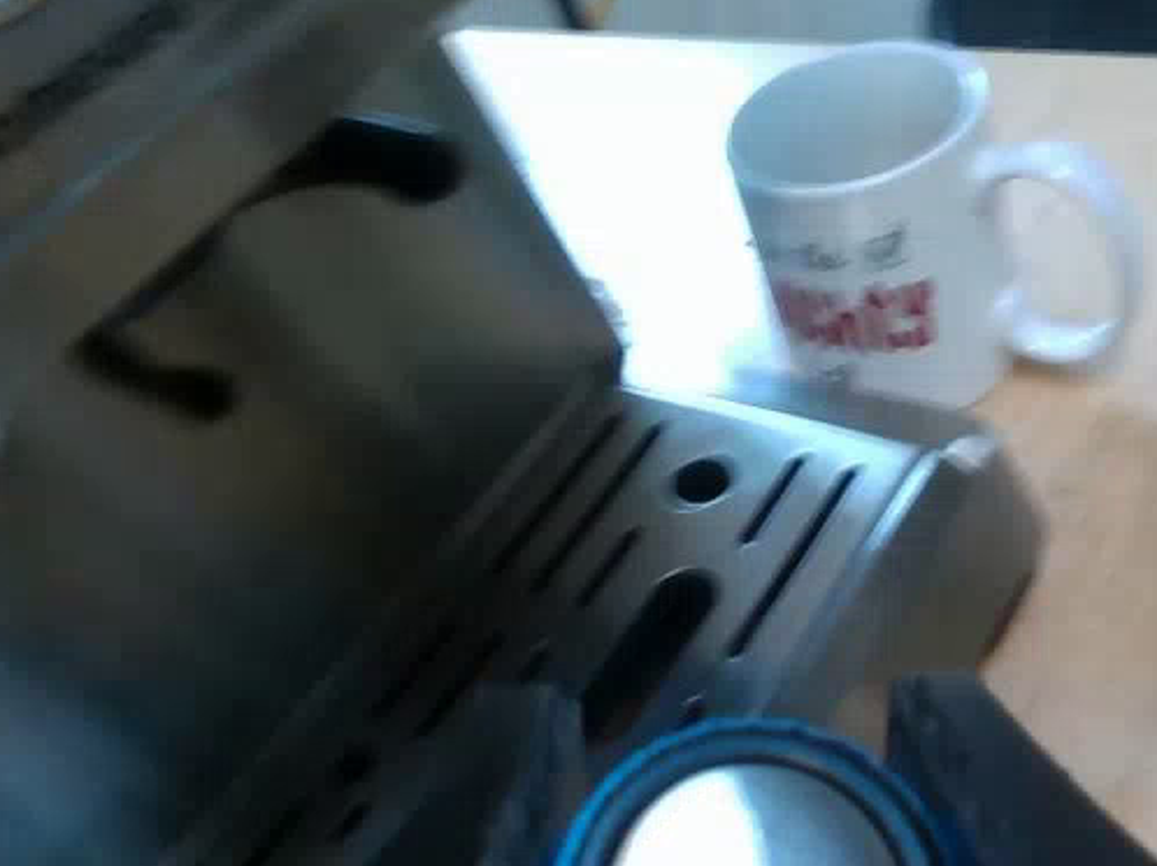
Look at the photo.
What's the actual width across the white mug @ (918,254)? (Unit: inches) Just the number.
4.0
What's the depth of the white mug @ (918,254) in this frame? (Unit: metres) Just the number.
0.408
